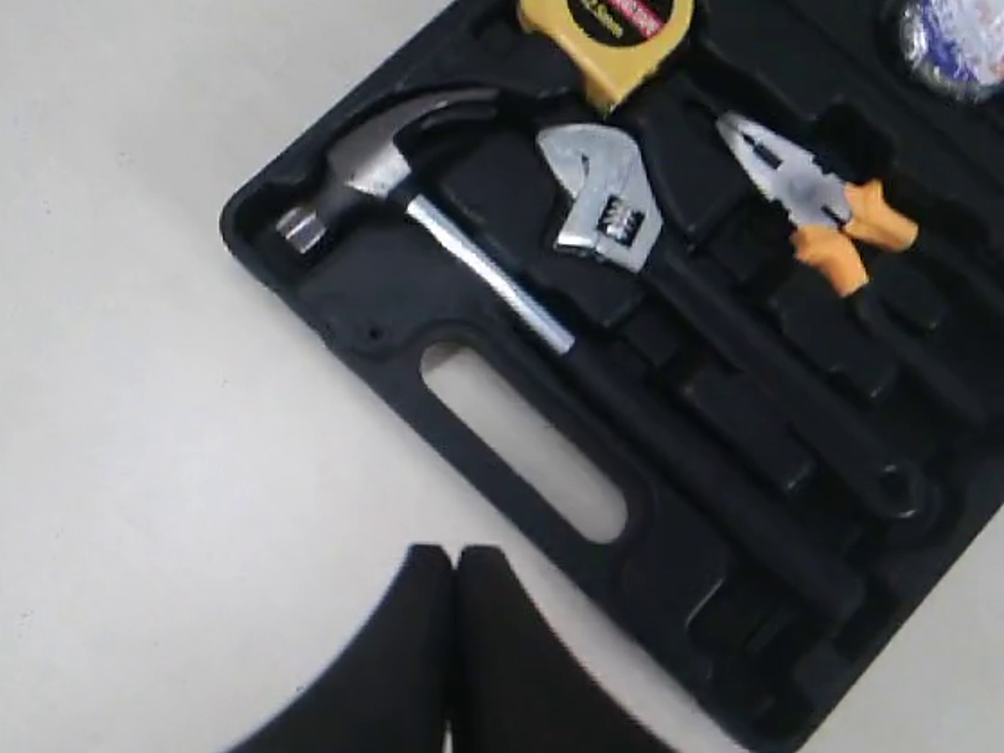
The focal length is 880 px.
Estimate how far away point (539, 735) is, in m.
0.072
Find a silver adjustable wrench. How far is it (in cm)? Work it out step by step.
Pixel: (604, 193)
Opposite edges: (542, 133), (874, 515)
Apparent size = sqrt((874 - 542)**2 + (515 - 133)**2) = 506 px
Real size ~ 18.6 cm
Distance from the camera = focal length * real size / apparent size = 880 * 18.6 / 506 = 32.3 cm
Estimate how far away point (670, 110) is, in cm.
34.3
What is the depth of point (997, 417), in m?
0.331
